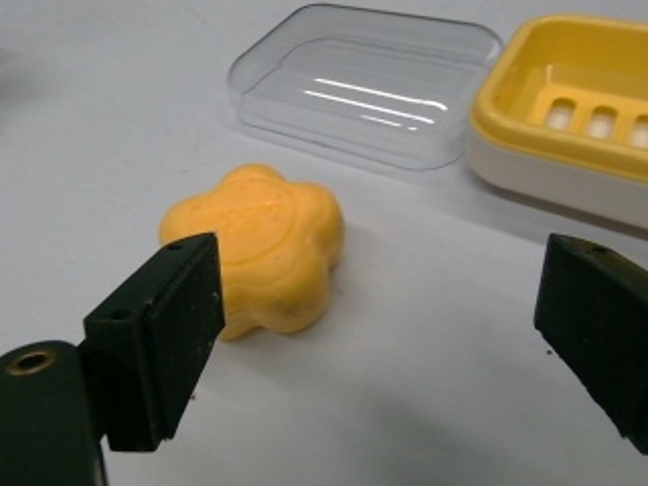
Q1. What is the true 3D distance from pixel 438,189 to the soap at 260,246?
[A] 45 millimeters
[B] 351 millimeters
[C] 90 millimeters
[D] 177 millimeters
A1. C

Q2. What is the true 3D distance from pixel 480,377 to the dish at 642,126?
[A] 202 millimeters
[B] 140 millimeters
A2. B

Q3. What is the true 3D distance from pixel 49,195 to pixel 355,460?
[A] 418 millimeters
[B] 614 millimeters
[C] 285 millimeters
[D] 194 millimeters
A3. D

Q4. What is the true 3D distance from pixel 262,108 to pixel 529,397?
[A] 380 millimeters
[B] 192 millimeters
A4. B

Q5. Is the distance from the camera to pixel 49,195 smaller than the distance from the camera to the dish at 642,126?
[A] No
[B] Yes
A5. A

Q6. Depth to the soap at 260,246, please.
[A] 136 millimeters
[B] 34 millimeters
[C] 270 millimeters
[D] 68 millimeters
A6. A

